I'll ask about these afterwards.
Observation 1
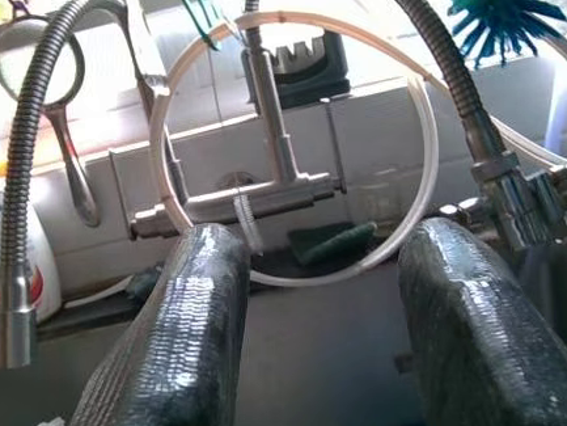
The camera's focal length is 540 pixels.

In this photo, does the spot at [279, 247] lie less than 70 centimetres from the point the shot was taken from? yes
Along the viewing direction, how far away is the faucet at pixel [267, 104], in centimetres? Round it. about 42 centimetres
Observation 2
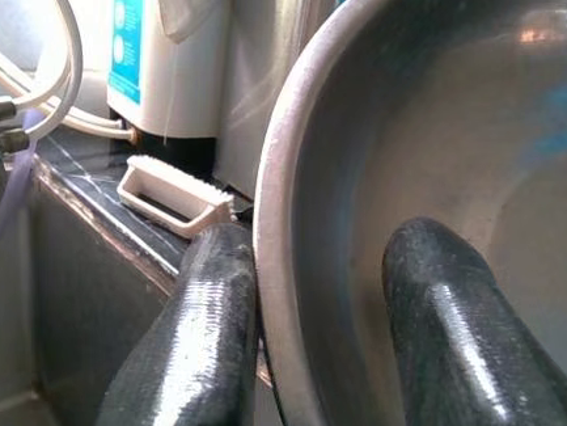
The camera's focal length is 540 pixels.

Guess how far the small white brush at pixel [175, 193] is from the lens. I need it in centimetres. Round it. about 31 centimetres
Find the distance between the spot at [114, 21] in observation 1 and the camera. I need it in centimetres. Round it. about 41 centimetres
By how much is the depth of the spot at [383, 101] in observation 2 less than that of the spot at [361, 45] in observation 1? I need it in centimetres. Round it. 33 centimetres
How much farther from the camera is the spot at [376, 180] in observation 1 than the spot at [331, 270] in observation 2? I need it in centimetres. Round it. 34 centimetres
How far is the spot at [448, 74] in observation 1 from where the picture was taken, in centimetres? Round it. about 27 centimetres
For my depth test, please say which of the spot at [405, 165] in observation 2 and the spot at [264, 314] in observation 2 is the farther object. the spot at [405, 165] in observation 2
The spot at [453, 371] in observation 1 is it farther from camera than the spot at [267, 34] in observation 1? no
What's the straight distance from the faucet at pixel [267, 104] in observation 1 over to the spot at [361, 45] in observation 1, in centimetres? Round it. about 11 centimetres
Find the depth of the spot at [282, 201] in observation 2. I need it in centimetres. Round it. about 9 centimetres
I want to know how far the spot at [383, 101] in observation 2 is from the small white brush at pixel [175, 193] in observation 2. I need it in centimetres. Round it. about 20 centimetres
